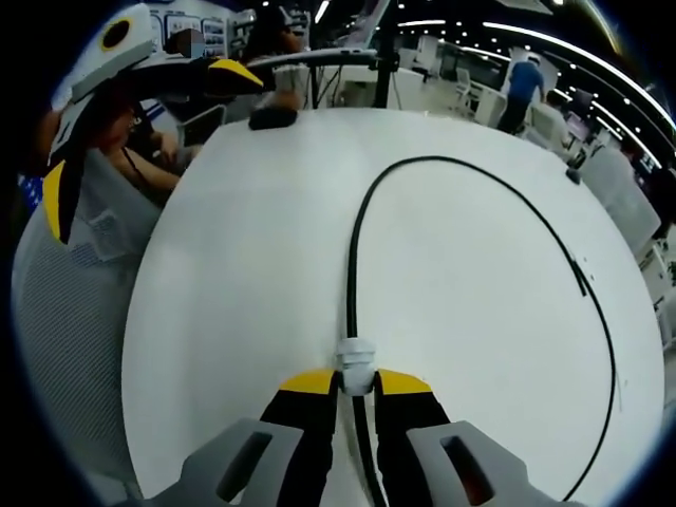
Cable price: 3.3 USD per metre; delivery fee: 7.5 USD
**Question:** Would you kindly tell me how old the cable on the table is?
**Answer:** Sorry, I can't tell from the photo.

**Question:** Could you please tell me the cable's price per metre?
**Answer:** The cable's price is 3.3 USD per metre.

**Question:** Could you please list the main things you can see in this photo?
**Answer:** I can see a gripper holding a fitting on a cable, a table, chairs, another gripper-like device, ceiling lights and some people in the background.

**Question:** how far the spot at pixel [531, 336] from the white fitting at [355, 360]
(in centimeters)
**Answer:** 17.4 cm

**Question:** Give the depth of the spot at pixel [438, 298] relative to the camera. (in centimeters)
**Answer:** 17.0 cm

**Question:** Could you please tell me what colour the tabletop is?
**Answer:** The tabletop is white.

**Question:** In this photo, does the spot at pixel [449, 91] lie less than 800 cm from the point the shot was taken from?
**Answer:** yes

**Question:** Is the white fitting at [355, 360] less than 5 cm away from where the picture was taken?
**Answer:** no

